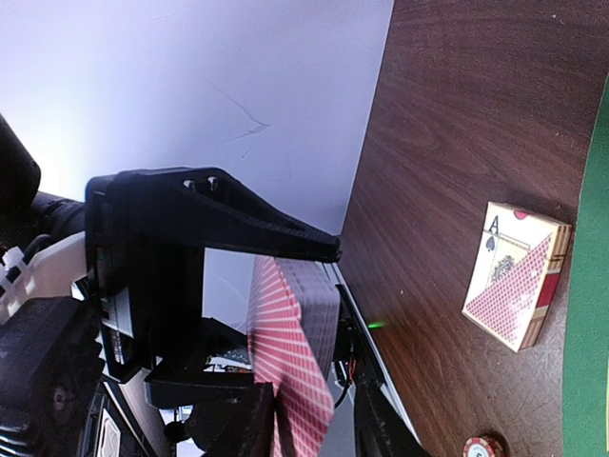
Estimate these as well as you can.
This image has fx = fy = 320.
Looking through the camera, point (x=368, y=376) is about 409 millimetres away.
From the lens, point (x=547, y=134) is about 176 millimetres away.
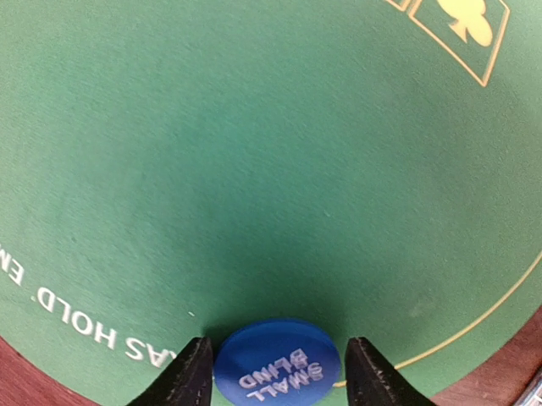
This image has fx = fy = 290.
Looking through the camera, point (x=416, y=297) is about 99 millimetres away.
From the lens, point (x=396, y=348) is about 103 millimetres away.
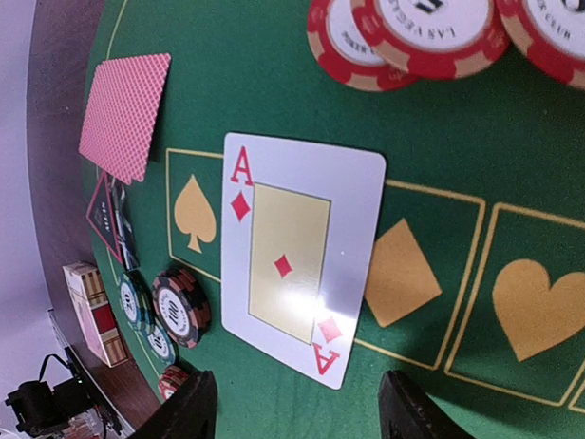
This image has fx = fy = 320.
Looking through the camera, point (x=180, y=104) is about 131 millimetres away.
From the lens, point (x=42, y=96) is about 299 millimetres away.
